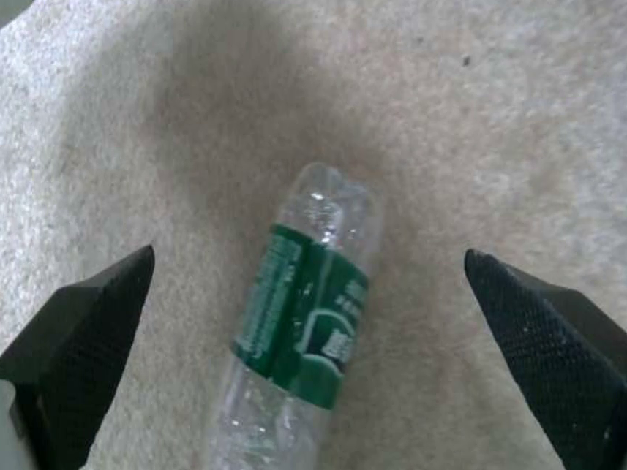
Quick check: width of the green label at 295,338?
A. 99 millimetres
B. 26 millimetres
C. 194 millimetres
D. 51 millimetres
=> D
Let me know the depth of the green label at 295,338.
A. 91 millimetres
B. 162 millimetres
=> B
